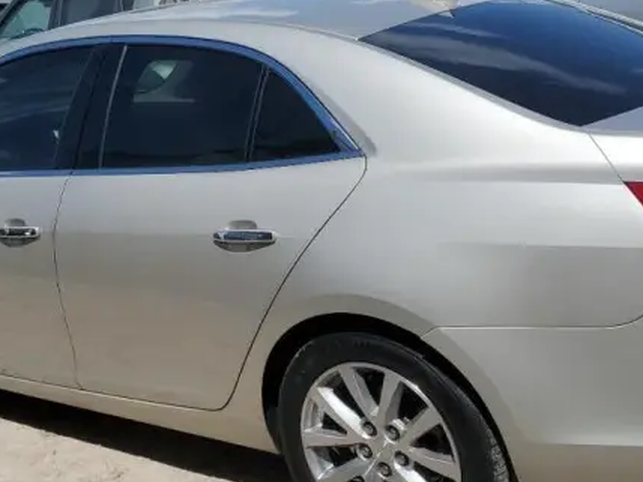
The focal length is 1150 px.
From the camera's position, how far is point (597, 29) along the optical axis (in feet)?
12.4

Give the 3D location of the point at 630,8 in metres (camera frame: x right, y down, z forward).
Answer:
(2.08, -1.57, 7.76)

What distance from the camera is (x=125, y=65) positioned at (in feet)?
12.5

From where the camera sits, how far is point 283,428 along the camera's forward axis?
3.34 m

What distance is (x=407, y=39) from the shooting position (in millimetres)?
3335

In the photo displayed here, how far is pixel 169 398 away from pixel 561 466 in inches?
53.4

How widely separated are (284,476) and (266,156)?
1237mm

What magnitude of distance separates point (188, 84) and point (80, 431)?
163cm

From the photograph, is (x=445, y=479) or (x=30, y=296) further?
(x=30, y=296)

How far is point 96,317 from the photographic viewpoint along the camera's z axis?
3731 mm

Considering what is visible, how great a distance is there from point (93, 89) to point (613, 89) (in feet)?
5.62

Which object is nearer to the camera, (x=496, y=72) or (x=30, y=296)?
(x=496, y=72)

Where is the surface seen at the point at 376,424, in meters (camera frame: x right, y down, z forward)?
(0.15, 0.50, 3.12)

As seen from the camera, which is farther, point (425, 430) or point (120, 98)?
point (120, 98)

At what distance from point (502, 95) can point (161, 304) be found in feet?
4.01

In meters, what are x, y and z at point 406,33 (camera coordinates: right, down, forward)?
(0.25, -0.61, 3.39)

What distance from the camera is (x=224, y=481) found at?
3.97 metres

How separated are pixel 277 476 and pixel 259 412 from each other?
0.61 meters

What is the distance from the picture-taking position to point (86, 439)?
444cm

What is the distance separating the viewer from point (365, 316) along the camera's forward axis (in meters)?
3.01

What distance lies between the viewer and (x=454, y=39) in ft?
11.1
